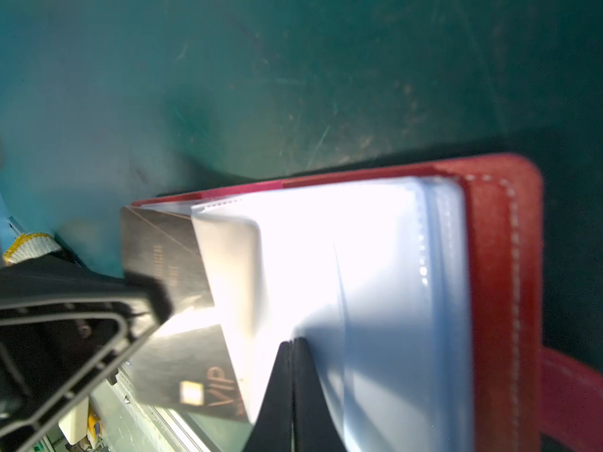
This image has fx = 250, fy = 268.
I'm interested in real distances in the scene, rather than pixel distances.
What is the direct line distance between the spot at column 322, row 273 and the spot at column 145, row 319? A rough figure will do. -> 8 cm.
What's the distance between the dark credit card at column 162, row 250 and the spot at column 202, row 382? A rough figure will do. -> 6 cm.
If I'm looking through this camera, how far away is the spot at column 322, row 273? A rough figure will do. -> 8 cm.
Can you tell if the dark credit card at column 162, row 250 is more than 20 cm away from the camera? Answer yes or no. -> No.
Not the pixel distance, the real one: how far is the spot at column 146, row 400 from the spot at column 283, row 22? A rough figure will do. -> 16 cm.
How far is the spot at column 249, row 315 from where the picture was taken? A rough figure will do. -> 10 cm.
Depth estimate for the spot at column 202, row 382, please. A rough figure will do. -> 11 cm.
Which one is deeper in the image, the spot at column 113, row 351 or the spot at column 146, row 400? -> The spot at column 146, row 400.
